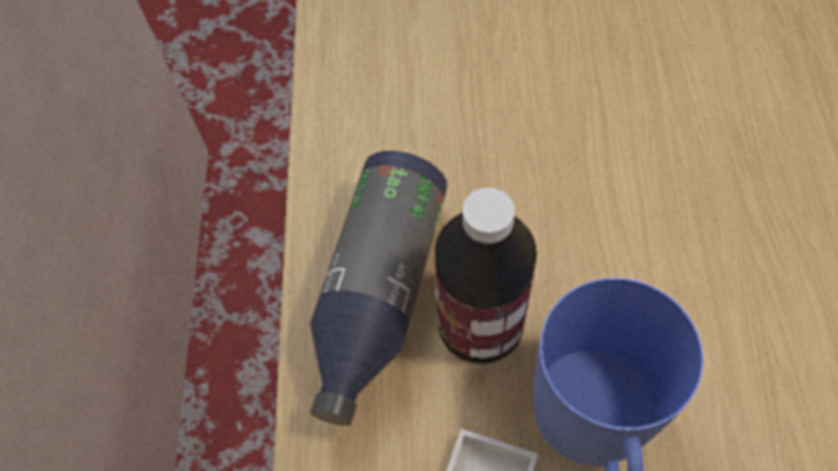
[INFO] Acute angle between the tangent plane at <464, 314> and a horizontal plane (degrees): 90 degrees
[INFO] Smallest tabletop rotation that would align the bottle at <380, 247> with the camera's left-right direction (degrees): 76 degrees
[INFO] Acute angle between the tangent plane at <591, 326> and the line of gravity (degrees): 4 degrees
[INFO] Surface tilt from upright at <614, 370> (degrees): 90 degrees
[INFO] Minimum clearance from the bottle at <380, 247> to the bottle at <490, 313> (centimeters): 1.5 cm
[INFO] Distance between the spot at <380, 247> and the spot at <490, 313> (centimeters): 10.2 cm
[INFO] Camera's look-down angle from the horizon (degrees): 60 degrees
